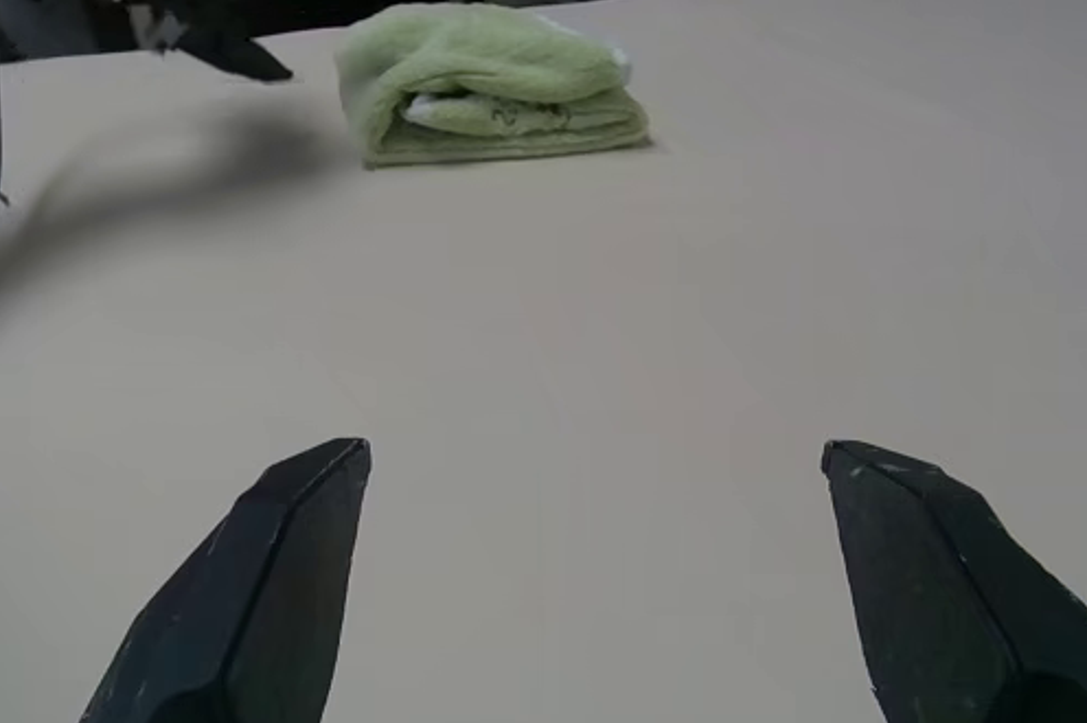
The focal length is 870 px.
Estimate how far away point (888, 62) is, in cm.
64.9
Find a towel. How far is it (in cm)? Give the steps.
Pixel: (443, 82)
Opposite edges: (340, 88), (626, 72)
Span in pixels = √((626 - 340)² + (88 - 72)²) = 286 px
Physical span ≈ 16.4 cm
Distance from the camera = focal length · physical span / span in pixels = 870 · 16.4 / 286 = 49.9 cm
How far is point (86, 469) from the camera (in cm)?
28.2
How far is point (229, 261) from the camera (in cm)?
39.2
